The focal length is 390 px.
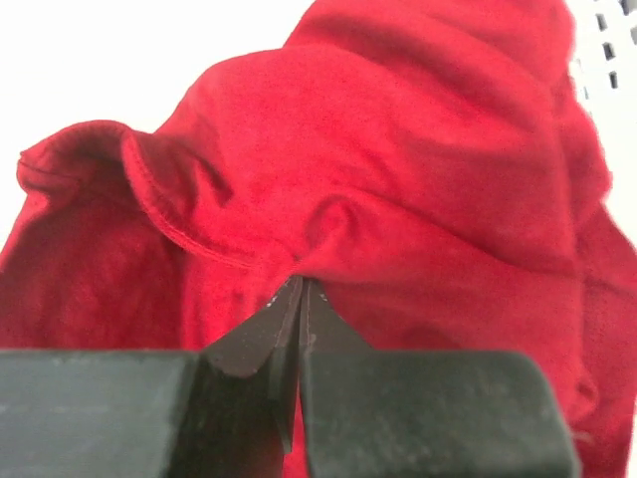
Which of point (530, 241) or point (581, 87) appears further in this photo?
point (581, 87)

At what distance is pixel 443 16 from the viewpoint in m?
0.120

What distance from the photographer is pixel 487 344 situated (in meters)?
0.135

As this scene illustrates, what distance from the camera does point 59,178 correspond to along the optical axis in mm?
143

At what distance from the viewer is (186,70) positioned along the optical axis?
0.658 feet

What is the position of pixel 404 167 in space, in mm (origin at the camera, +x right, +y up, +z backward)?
(28, 26, -129)

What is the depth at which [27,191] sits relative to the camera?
0.137 m

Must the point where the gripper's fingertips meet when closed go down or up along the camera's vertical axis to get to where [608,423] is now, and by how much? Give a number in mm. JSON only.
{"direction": "down", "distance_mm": 60}

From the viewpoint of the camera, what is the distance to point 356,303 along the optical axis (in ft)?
0.449

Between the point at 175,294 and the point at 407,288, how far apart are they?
10.7 cm

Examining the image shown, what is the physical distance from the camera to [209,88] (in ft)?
0.485

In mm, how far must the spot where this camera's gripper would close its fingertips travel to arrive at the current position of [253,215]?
34

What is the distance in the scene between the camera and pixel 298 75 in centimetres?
13.5

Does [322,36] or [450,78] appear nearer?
[450,78]

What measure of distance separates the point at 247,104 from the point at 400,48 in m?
0.056

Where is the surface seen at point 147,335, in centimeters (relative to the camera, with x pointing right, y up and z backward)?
(-7.3, -3.8, -16.5)

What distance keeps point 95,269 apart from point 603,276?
208 millimetres

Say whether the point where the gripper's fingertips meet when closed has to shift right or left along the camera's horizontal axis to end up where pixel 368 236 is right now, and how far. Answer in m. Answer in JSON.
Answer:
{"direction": "right", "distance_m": 0.023}

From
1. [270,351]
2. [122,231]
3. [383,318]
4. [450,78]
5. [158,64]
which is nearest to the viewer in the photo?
[270,351]

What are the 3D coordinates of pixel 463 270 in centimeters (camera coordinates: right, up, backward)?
(4.8, -0.8, -12.9)

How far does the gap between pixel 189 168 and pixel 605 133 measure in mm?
182

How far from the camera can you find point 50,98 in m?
0.224

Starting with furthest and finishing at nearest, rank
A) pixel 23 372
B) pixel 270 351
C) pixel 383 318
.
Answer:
pixel 383 318 > pixel 270 351 > pixel 23 372

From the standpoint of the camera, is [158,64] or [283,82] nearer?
[283,82]

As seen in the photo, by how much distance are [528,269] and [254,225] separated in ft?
0.331

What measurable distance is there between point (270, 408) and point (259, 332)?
0.020m

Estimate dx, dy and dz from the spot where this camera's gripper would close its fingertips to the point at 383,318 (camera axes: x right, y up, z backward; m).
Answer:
(0.030, -0.010, 0.010)
